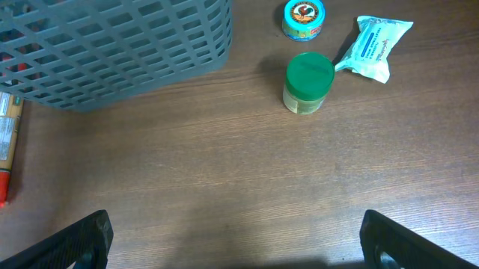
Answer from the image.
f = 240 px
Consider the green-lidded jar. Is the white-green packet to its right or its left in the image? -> Right.
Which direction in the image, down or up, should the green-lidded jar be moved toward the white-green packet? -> Up.
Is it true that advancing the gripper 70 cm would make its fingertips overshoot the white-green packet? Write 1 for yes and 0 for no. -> 1
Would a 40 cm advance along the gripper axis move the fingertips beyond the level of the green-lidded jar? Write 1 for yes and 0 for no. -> 1
